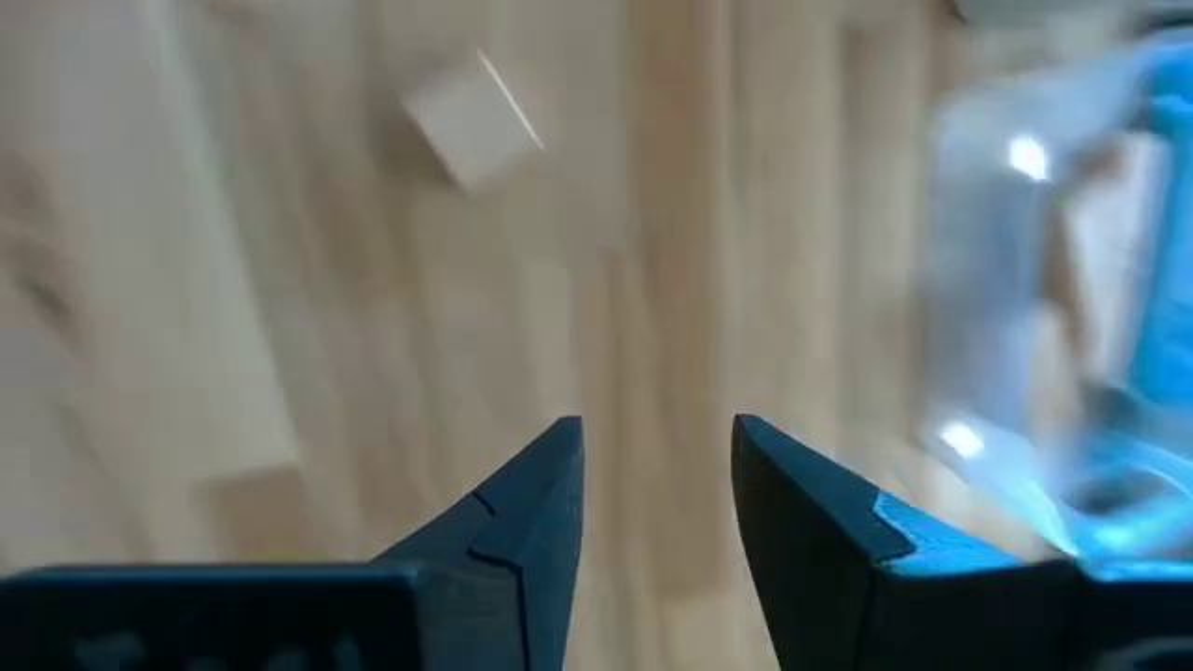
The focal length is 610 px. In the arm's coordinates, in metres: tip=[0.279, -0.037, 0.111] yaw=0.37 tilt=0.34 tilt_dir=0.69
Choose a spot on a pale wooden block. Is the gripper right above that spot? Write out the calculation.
Pale wooden block: pixel (466, 112)
Spot straight below the gripper: (527, 308)
Offset right in the picture ≈ -0.019 m
Offset up in the picture ≈ 0.067 m
Picture right, in the arm's axes = (cos(yaw), sin(yaw)) = (cos(0.37), sin(0.37)) = (0.932, 0.362)
Picture up, in the arm's axes = (-sin(yaw), cos(yaw)) = (-0.362, 0.932)
Move = offset right · picture right + offset up · picture up = -0.019 · (0.932, 0.362) + 0.067 · (-0.362, 0.932) = (-0.042, 0.056) m
Goal = tip + move = (0.279, -0.037) + (-0.042, 0.056) = (0.237, 0.019) m
Length of the move = √((-0.042)² + 0.056²) = 0.070 m
Lined up (within 0.02 m)? 0.070 ≥ 0.02, so no
